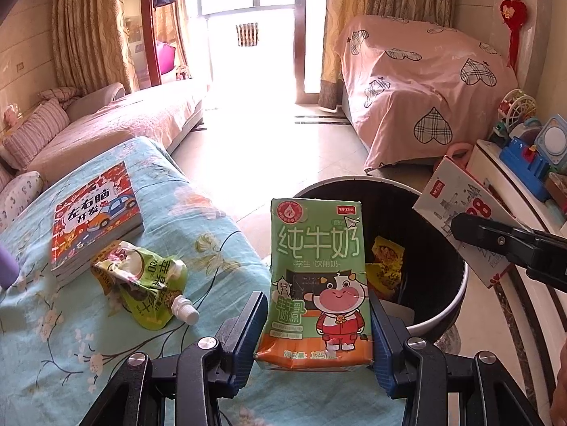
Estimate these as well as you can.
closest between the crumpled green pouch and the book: The crumpled green pouch.
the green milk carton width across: 4 cm.
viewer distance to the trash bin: 19 cm.
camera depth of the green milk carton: 11 cm.
